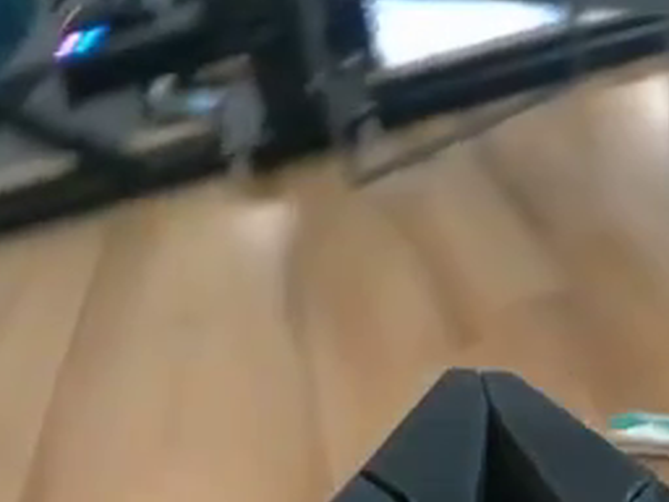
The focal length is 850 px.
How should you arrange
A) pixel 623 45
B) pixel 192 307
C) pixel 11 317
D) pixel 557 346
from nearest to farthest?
1. pixel 557 346
2. pixel 192 307
3. pixel 11 317
4. pixel 623 45

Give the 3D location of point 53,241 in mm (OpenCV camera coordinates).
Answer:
(-212, -7, 668)

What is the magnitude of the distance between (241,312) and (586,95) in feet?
1.117

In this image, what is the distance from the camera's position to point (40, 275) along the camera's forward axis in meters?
0.616

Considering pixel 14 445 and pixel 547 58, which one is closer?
pixel 14 445

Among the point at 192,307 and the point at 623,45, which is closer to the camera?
the point at 192,307

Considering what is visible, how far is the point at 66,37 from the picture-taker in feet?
3.427

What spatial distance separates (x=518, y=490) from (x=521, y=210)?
0.448 metres

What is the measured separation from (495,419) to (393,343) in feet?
1.105

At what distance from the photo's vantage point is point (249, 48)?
0.679 metres

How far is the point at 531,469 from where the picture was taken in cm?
7.5

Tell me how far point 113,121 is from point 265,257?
471 millimetres

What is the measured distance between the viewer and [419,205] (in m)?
0.554

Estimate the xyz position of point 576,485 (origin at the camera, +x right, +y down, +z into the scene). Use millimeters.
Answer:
(21, 20, 71)

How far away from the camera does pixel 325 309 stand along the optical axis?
1.540ft

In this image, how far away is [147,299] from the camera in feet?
1.764

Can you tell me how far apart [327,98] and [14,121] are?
0.797 ft

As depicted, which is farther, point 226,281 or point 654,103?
point 654,103

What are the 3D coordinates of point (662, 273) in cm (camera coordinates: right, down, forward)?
(16.5, 1.1, 41.2)

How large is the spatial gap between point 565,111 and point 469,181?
128 mm

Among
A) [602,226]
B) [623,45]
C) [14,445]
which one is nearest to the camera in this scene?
[14,445]

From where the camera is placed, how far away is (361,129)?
69.9 centimetres

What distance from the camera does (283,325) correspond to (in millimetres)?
466
